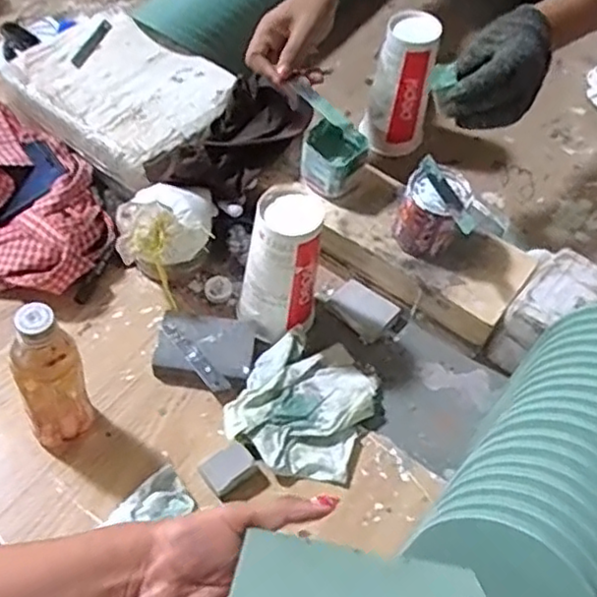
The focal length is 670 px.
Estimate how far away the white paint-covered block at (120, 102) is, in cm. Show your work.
Edge pixels: (3, 71), (236, 81)
Actual size ~ 27.9 cm
Size in the image = sqrt((236 - 3)**2 + (81 - 71)**2) = 233 px
Distance from the camera = focal length * actual size / size in the image = 670 * 27.9 / 233 = 80.2 cm
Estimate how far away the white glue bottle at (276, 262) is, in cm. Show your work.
Edge pixels: (290, 184), (272, 342)
Actual size ~ 15.8 cm
Size in the image = sqrt((290 - 272)**2 + (342 - 184)**2) = 159 px
Distance from the camera = focal length * actual size / size in the image = 670 * 15.8 / 159 = 66.6 cm
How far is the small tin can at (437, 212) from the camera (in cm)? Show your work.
Edge pixels: (429, 154), (429, 257)
Actual size ~ 10.5 cm
Size in the image = 257 - 154 = 103 px
Distance from the camera = focal length * actual size / size in the image = 670 * 10.5 / 103 = 68.3 cm
